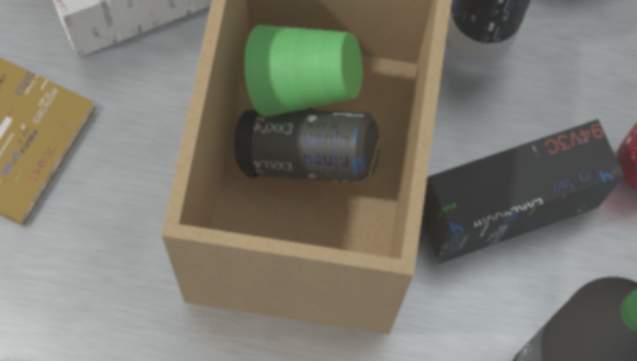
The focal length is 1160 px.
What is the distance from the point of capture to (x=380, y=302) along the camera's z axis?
100.7cm

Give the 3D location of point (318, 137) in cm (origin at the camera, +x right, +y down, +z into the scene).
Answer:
(0.0, -3.9, 107.1)

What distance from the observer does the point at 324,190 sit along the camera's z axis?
1161 mm

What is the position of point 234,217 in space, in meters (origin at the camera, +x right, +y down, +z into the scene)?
(-0.083, 0.037, 1.149)

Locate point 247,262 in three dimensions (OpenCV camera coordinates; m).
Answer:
(-0.058, 0.067, 0.950)

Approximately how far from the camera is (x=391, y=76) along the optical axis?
3.956ft

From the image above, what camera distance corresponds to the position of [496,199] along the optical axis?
41.81 inches

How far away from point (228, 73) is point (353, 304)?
248mm

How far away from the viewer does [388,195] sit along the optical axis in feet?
3.810

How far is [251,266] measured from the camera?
96.0cm

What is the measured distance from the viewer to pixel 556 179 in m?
1.070

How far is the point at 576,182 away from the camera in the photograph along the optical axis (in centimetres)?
107.0

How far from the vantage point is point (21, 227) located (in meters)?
1.143
